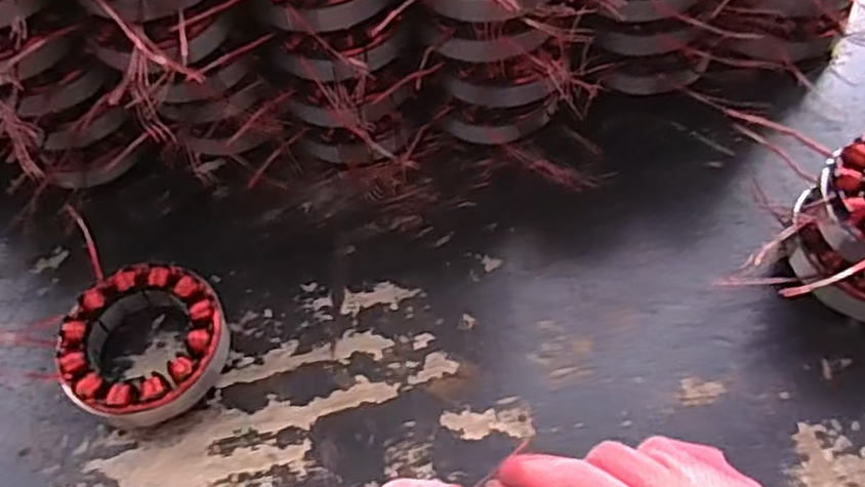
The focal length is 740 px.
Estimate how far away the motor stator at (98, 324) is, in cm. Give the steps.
Opposite edges: (55, 345), (230, 344)
Physical size ≈ 9.5 cm
Apparent size = √((230 − 55)² + (345 − 344)²) = 175 px
Distance = focal length × physical size ÷ apparent size = 740 × 9.5 ÷ 175 = 40.2 cm
